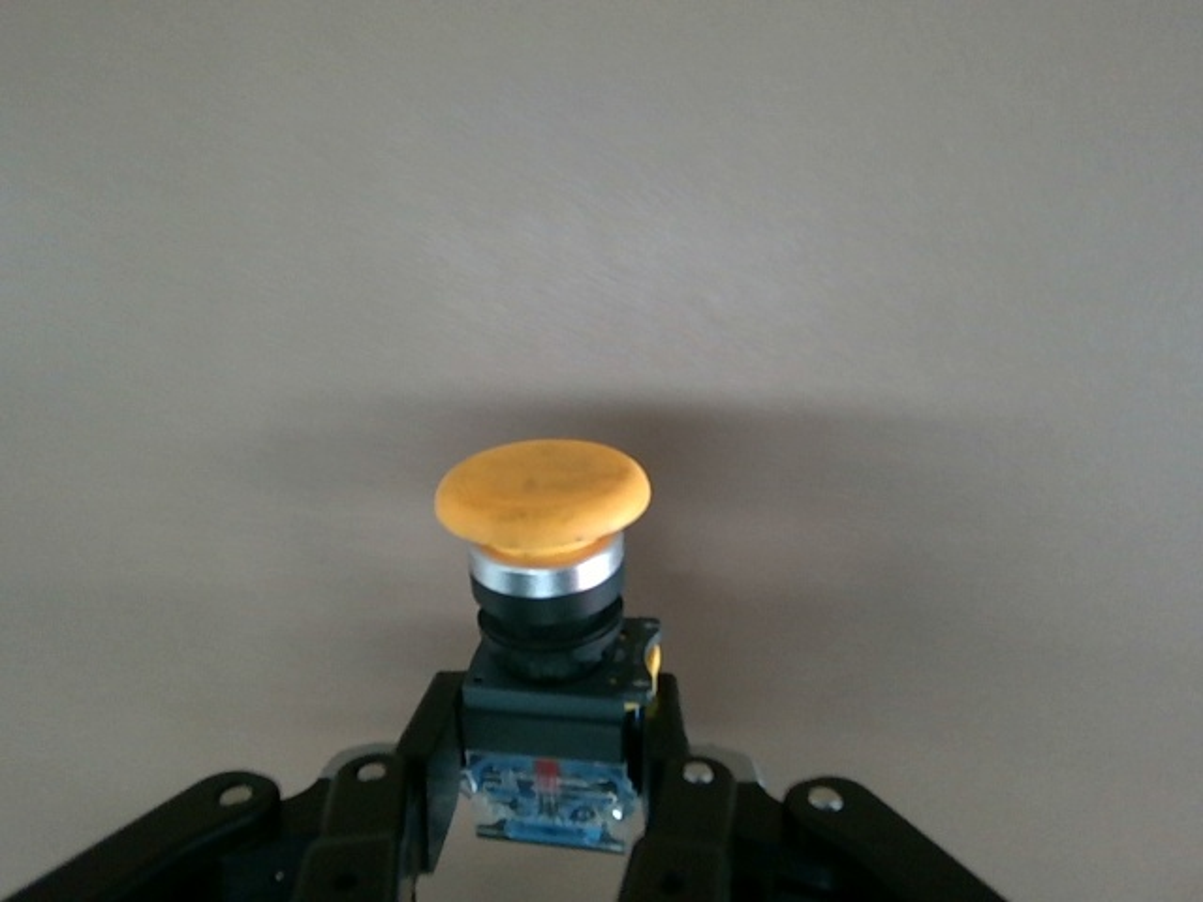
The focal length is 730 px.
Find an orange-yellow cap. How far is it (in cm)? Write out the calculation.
Pixel: (540, 498)
Edge pixels: (435, 503), (647, 503)
Size in pixels = 647 - 435 = 212 px
Actual size ≈ 4.0 cm
Depth = focal length * actual size / size in pixels = 730 * 4.0 / 212 = 13.8 cm
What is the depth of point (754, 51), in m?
0.200
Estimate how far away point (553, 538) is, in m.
0.130
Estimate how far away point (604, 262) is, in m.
0.209
